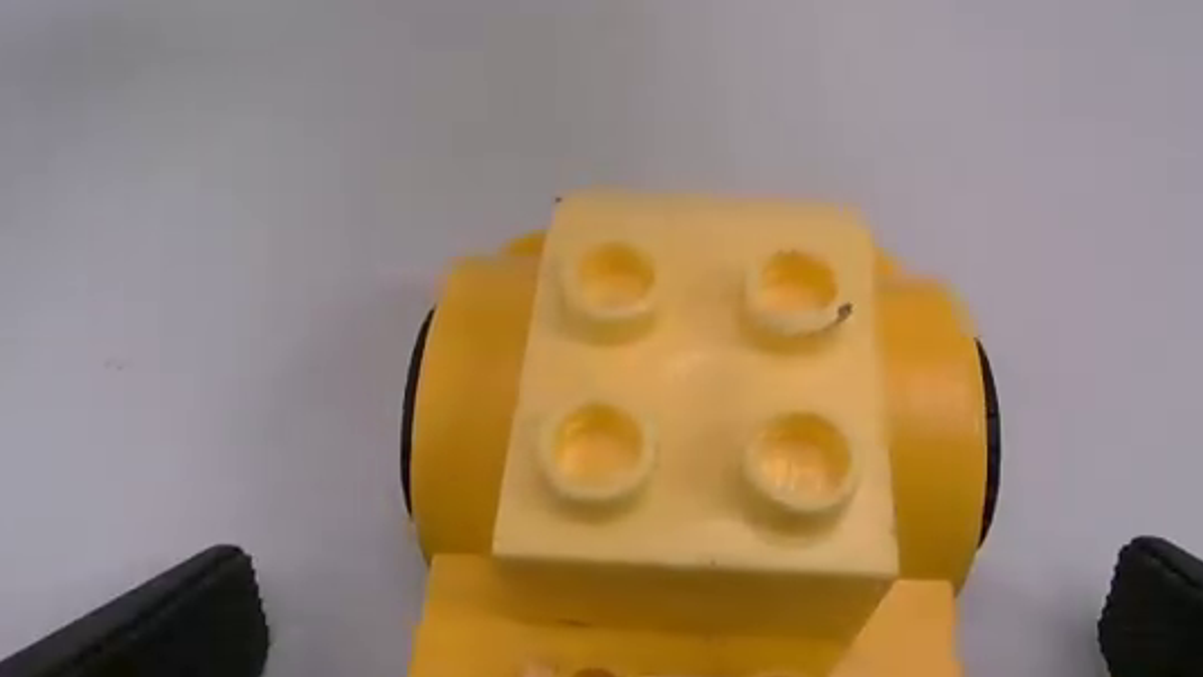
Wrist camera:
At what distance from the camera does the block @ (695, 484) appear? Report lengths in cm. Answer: 7.3 cm
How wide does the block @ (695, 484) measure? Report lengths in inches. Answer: 1.3 in
